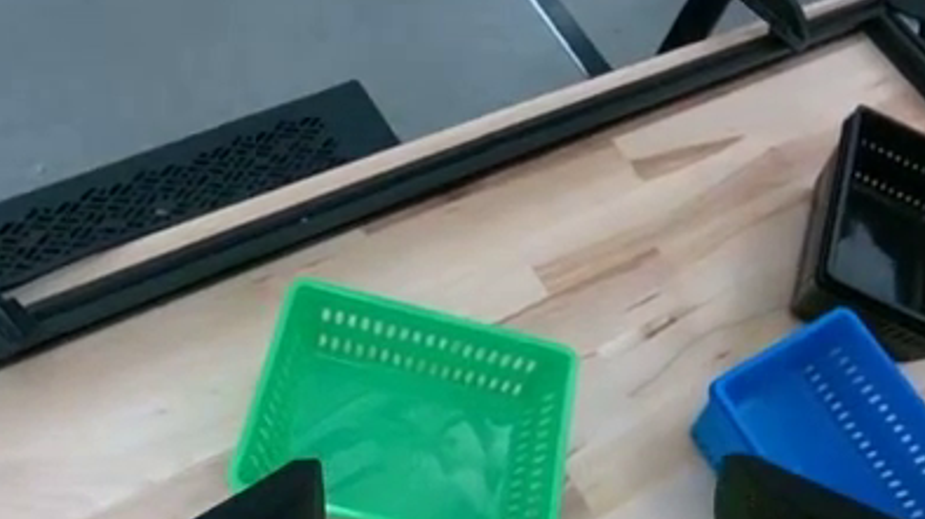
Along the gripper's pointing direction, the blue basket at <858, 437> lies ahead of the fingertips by 33.2 cm.
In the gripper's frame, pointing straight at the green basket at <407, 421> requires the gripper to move down.
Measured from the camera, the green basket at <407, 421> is 43.3 cm away.
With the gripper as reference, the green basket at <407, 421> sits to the left.
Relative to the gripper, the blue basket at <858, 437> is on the right.
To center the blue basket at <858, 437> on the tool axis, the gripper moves 24.3 cm right and 15.1 cm down.
